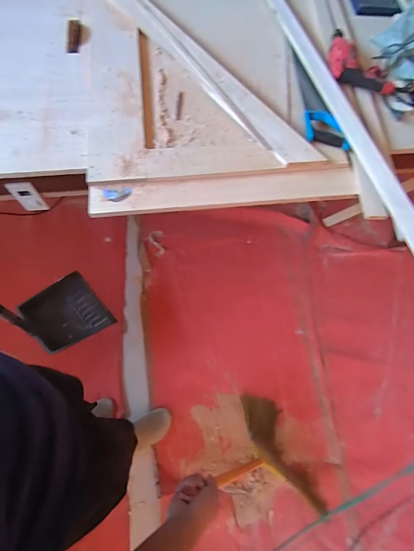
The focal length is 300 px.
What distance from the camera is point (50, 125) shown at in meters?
0.909

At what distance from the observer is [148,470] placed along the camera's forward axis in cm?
122.4

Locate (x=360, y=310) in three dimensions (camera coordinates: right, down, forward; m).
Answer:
(0.787, 0.179, 1.504)

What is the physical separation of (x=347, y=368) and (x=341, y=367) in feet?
0.092

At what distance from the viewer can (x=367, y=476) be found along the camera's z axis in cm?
115.7

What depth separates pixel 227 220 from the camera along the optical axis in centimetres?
167.1

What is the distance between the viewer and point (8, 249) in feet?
5.527

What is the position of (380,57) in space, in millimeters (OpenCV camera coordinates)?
(594, -744, 1018)

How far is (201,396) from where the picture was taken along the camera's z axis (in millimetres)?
1365

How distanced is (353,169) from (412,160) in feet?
0.866

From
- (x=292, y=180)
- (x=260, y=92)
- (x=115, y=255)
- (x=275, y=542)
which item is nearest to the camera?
(x=292, y=180)

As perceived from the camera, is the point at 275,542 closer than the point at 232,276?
Yes

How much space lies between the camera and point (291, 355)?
1.406 m

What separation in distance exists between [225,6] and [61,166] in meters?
1.044

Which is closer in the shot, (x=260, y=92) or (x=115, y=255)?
(x=260, y=92)

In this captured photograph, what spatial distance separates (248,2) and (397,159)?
2.949 feet

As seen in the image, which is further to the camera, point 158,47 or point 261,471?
point 261,471

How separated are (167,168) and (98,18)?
0.712 metres

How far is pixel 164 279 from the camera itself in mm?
1614

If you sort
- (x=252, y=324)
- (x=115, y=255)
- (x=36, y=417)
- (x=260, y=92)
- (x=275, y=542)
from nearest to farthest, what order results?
(x=36, y=417) < (x=260, y=92) < (x=275, y=542) < (x=252, y=324) < (x=115, y=255)

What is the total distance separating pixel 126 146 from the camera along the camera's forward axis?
862 millimetres

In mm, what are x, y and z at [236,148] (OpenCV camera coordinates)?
(85, -356, 856)

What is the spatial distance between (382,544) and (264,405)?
2.126ft
